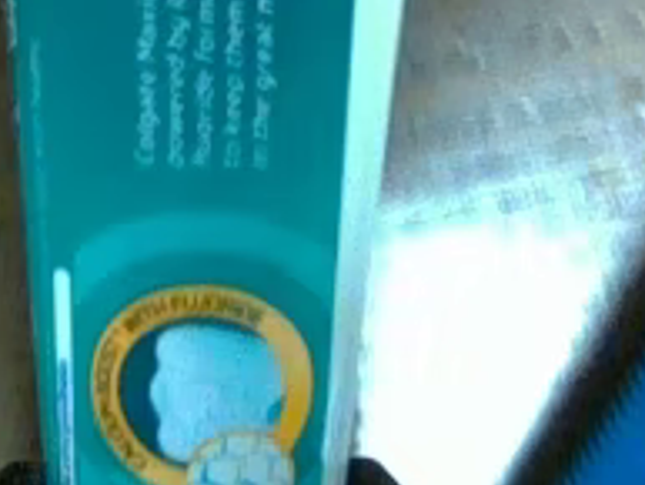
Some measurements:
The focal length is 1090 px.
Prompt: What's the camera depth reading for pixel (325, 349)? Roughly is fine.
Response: Maybe 8 centimeters.

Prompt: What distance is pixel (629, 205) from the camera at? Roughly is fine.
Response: 9 centimeters from the camera.

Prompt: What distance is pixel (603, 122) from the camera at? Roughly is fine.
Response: It's 9 centimeters away.

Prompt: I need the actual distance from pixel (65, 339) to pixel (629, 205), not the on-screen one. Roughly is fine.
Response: Around 5 centimeters.

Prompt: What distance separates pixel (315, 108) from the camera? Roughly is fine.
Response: Roughly 7 centimeters from the viewpoint.

